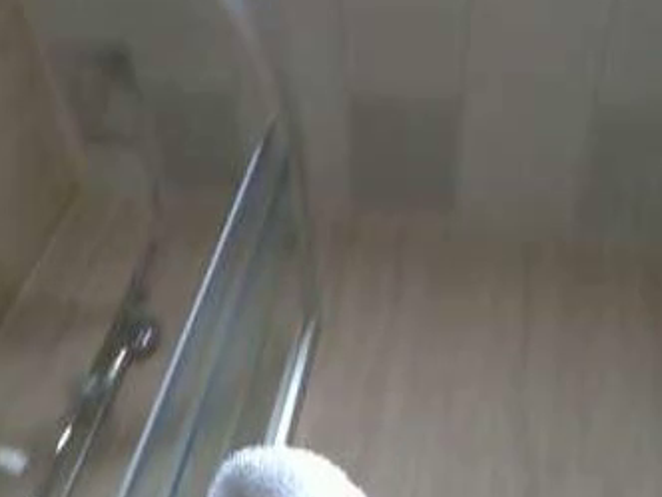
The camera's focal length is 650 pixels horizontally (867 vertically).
Prompt: Can you measure the spot at (625, 496) to the spot at (50, 74)? Report lengths in cm.
Response: 172 cm

Prompt: Please report the distance between the lens and the spot at (489, 306). Report lengths in cm.
Response: 170 cm

Prompt: Which has more distance from the camera: the spot at (625, 496) or the spot at (367, 374)?
Response: the spot at (367, 374)

Prompt: From this vantage point, how far off is the spot at (50, 74)? Report lengths in cm.
Response: 191 cm

Prompt: From where this photo was taken, how far away is the spot at (403, 130)? Report lengths in cm.
Response: 179 cm

Prompt: The spot at (421, 252) — depth? Report lengths in cm.
Response: 184 cm

Prompt: Tell me the distance between the spot at (403, 130) and the spot at (421, 252). Report lengths in cm.
Response: 25 cm

